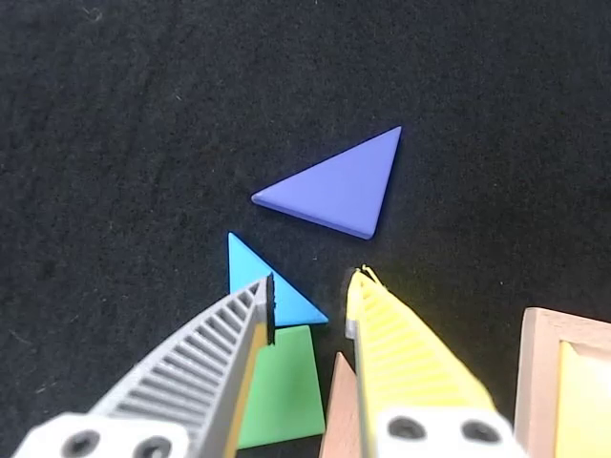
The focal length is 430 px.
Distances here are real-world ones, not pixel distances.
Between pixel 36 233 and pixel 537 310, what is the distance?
188 mm

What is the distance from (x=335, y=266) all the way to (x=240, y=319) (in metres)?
0.062

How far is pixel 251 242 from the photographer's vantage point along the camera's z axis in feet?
0.539

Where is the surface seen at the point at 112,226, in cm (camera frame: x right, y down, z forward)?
(-6.8, 0.1, 16.2)

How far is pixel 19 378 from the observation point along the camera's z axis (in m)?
0.146

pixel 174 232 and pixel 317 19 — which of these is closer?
pixel 174 232

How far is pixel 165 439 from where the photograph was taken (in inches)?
2.72

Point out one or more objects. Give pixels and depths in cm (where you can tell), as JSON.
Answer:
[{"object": "tray", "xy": [537, 383], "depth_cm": 15.6}, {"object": "purple-blue triangle", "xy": [339, 186], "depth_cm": 16.5}, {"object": "small light-blue triangle", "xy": [256, 272]}]

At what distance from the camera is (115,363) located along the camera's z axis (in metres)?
0.150

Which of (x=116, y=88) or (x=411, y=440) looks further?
(x=116, y=88)

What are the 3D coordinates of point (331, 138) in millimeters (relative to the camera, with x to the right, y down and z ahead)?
(15, -35, 178)

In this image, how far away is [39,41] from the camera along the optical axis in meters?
0.178

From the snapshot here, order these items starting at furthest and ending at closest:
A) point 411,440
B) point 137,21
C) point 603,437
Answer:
point 137,21 > point 603,437 > point 411,440

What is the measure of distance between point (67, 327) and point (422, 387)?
0.399ft

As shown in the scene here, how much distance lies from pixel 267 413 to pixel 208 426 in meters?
0.071

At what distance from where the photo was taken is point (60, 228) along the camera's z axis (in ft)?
0.524

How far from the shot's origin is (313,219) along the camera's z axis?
16.4 cm

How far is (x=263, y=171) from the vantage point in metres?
0.172
